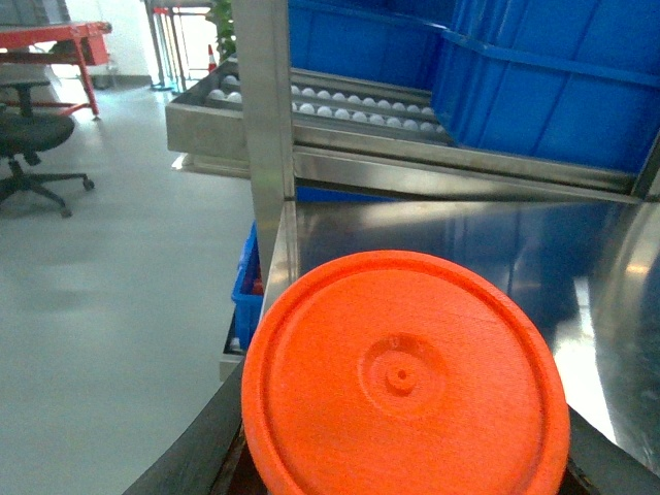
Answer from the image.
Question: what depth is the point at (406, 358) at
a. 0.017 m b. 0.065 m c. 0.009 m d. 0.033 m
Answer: b

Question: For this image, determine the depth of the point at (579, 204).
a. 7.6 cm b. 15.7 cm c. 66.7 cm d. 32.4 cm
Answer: c

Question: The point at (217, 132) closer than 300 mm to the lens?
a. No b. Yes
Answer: a

